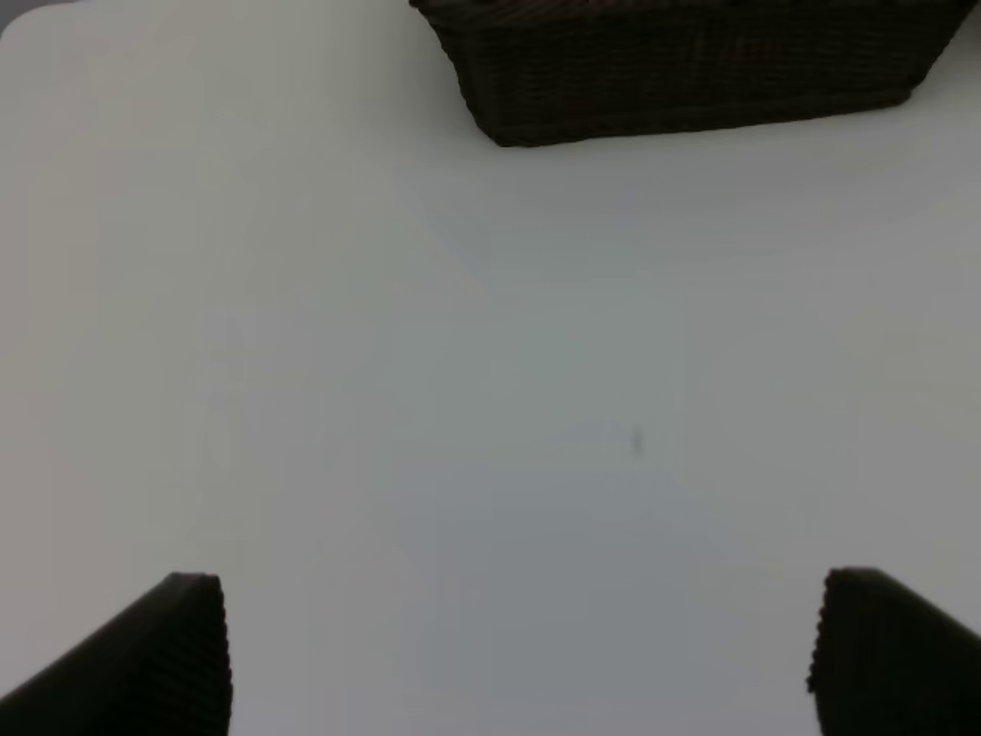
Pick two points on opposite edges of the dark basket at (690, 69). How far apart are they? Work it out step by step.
Real size ~ 24.1 cm
Edges: (456, 73), (926, 73)
Apparent size = 926 - 456 = 470 px
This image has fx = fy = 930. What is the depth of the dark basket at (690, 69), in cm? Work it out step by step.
Depth = focal length * real size / apparent size = 930 * 24.1 / 470 = 47.7 cm
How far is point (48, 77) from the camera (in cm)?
56.5
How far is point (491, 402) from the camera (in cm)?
41.5
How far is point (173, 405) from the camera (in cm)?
42.3
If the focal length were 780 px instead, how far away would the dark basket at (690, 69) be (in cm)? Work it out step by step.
Depth = focal length * real size / apparent size = 780 * 24.1 / 470 = 40.0 cm
